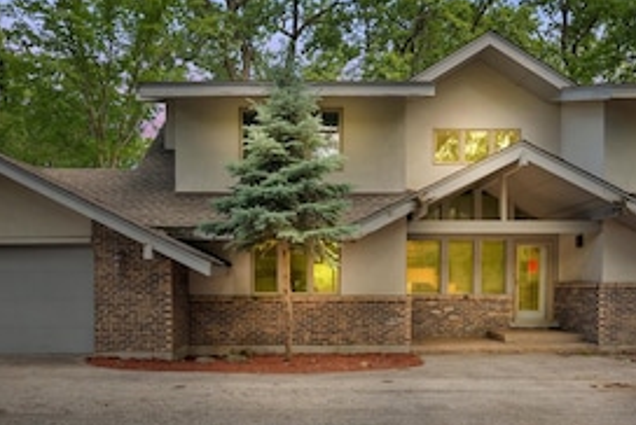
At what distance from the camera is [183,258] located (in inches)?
449

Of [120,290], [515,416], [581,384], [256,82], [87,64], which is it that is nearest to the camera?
[515,416]

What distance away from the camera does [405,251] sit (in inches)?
531

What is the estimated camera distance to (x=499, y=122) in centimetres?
1571

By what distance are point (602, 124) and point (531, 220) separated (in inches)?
124

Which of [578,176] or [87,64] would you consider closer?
[578,176]

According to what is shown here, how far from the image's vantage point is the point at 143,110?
2420 centimetres

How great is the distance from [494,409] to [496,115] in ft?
33.5

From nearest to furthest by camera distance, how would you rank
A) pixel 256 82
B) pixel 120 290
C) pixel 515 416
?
pixel 515 416
pixel 120 290
pixel 256 82

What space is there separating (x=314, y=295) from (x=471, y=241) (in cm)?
473

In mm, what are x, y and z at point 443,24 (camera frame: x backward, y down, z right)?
(-24345, -7139, 4947)

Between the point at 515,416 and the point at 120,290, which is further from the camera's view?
the point at 120,290

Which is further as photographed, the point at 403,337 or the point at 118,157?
the point at 118,157

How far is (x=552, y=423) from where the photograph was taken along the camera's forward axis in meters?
6.45

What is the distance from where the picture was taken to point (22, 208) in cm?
1215

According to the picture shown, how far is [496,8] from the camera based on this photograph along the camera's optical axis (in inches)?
960

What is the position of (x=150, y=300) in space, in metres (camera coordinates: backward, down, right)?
(-11.72, 1.91, -3.48)

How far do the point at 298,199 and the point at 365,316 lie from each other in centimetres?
332

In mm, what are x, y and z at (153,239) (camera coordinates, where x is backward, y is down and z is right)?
(-11396, 634, -3275)

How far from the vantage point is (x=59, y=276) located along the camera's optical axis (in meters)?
12.0

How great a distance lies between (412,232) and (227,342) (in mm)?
5011

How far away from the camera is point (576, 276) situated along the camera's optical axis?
1462 centimetres

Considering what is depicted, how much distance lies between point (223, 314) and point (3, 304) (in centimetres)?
463
